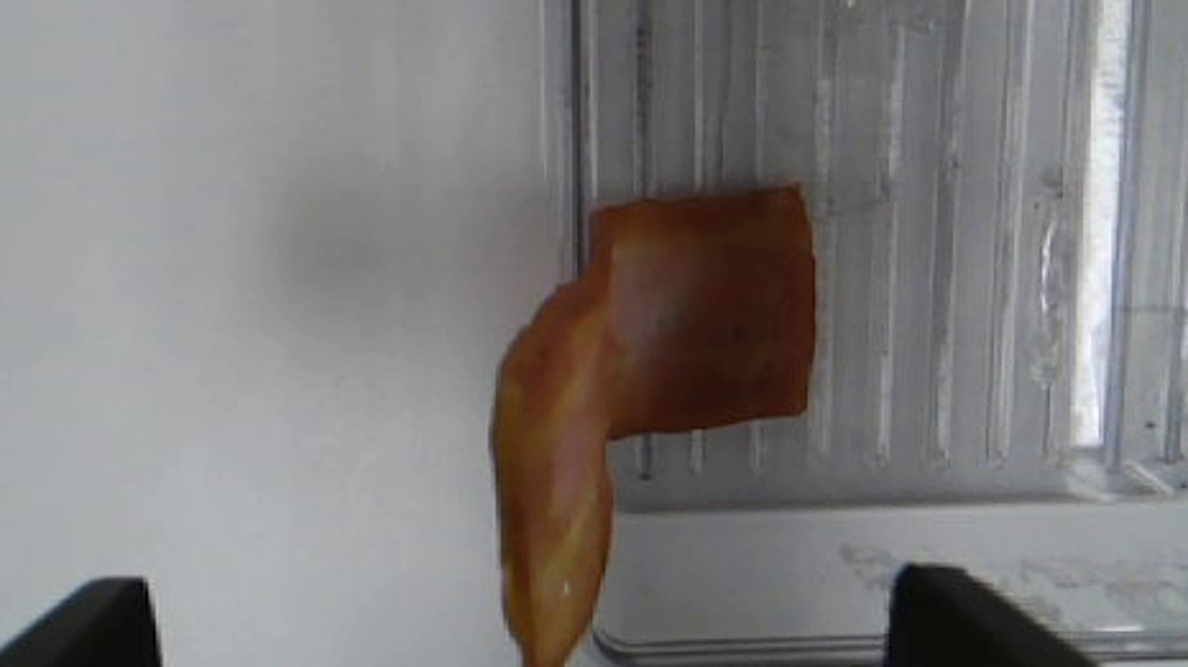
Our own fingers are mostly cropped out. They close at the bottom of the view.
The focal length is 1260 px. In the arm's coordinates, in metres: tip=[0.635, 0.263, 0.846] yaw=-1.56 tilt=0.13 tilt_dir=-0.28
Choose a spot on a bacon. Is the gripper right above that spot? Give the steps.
Bacon: pixel (637, 374)
Where the gripper would land: (507, 564)
Gap right in the image: about 0.028 m
Gap up in the image: about -0.001 m
Image right, in the arm's axes = (cos(yaw), sin(yaw)) = (cos(-1.56), sin(-1.56)) = (0.011, -1.000)
Image up, in the arm's axes = (-sin(yaw), cos(yaw)) = (1.000, 0.011)
Move = gap right * image right + gap up * image up = 0.028 * (0.011, -1.000) + (-0.001) * (1.000, 0.011) = (-0.001, -0.028) m
Target = tip + move = (0.635, 0.263) + (-0.001, -0.028) = (0.634, 0.235) m
Distance to move = sqrt((-0.001)^2 + (-0.028)^2) = 0.028 m
Lined up (within 0.02 m)? 0.028 >= 0.02, so no
